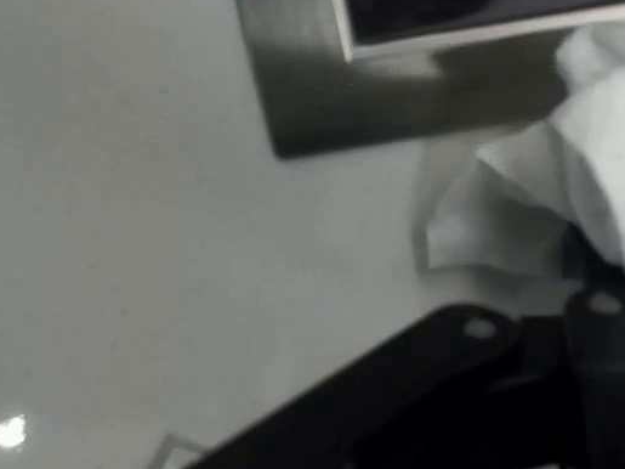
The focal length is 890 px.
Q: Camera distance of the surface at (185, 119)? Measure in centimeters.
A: 16.5 centimeters
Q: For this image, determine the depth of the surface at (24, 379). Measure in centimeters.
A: 18.6 centimeters
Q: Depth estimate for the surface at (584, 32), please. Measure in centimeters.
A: 15.3 centimeters
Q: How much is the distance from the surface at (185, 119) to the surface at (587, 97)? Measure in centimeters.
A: 7.2 centimeters
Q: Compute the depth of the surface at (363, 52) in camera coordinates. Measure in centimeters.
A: 15.7 centimeters
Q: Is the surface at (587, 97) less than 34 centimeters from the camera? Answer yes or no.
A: yes
